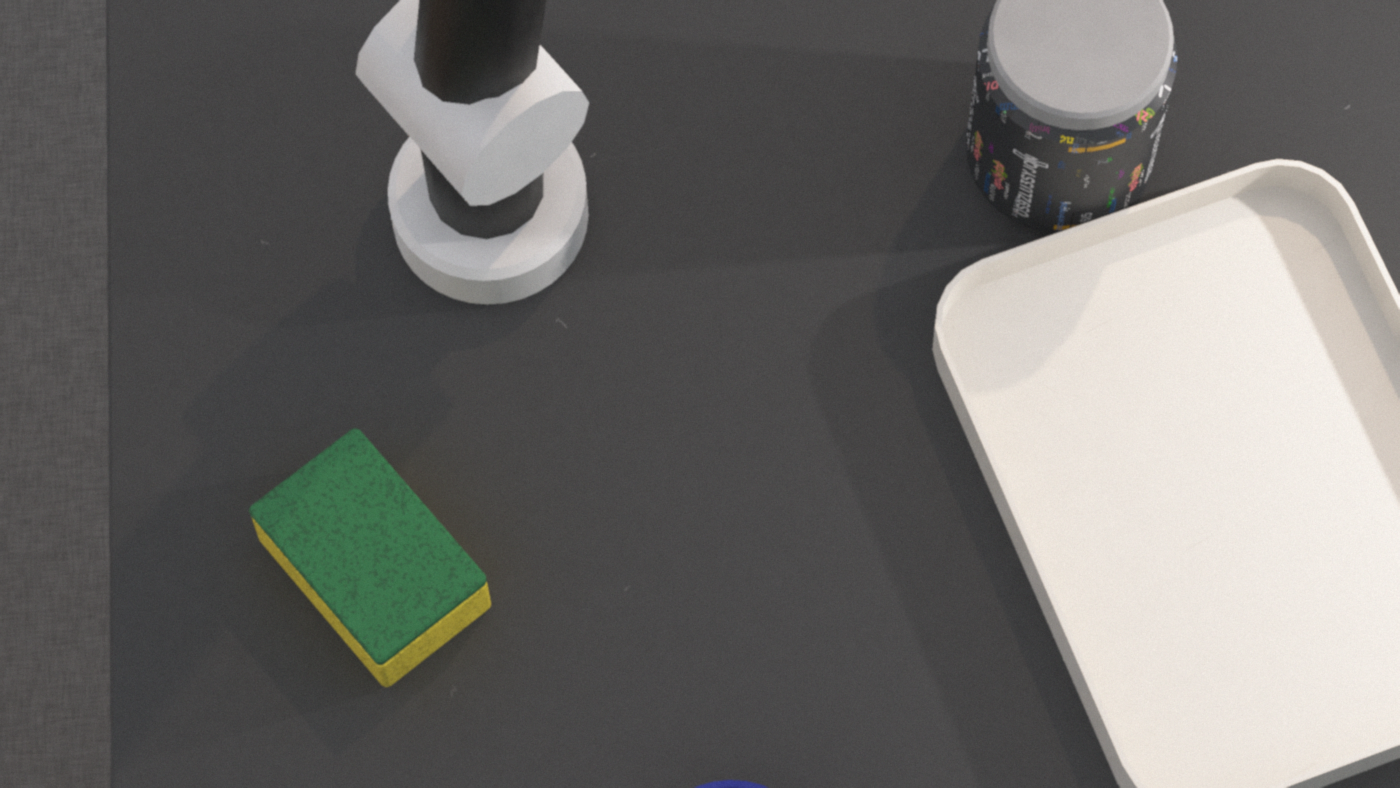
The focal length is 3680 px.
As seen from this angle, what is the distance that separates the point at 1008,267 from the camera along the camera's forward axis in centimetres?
170.5

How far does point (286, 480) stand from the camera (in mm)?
1641

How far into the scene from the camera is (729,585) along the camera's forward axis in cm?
166.1

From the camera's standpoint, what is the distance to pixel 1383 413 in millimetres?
1686

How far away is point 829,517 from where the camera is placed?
167.3cm

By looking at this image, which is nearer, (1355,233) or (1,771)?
(1355,233)

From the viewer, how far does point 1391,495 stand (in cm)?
167.1

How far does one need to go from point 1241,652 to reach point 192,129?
550 millimetres

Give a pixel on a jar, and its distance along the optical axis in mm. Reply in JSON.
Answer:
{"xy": [1069, 107], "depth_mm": 1615}

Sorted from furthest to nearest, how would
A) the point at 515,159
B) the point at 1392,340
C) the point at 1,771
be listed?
the point at 1,771 > the point at 1392,340 > the point at 515,159

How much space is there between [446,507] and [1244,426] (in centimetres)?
36.6

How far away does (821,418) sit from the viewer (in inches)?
66.58

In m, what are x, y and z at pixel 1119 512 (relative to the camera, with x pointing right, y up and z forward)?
(0.190, -0.054, 1.669)

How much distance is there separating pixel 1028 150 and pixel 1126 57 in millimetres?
62

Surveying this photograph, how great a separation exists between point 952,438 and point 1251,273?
0.162 meters

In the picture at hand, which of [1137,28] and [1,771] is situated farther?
[1,771]

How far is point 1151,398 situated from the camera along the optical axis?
1.690 m

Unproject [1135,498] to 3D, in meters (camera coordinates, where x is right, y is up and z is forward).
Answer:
(0.198, -0.047, 1.672)
